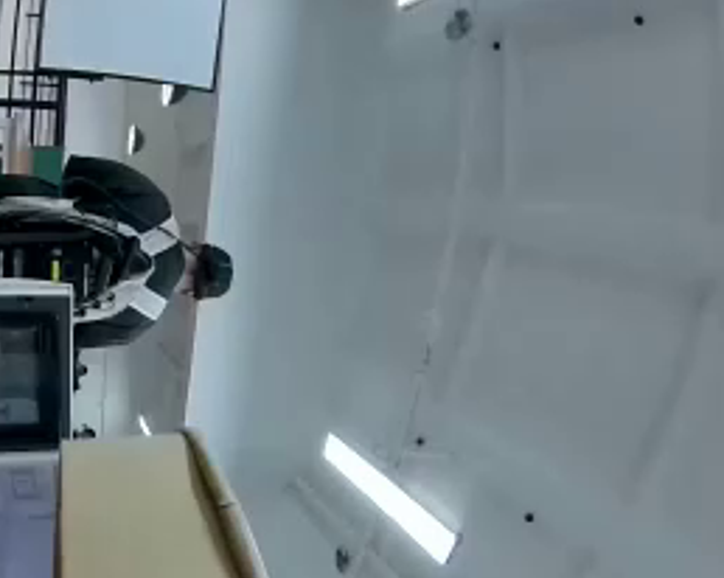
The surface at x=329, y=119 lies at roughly 12.0 ft from the camera.
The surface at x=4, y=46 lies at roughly 7.3 ft from the camera.
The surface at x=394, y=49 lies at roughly 12.7 ft from the camera.
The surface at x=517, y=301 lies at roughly 10.0 ft from the camera.
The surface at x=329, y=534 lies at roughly 11.4 ft from the camera.
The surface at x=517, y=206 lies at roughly 10.3 ft from the camera.
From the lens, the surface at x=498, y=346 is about 10.1 ft away.
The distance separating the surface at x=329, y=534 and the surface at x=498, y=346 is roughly 7.0 ft.
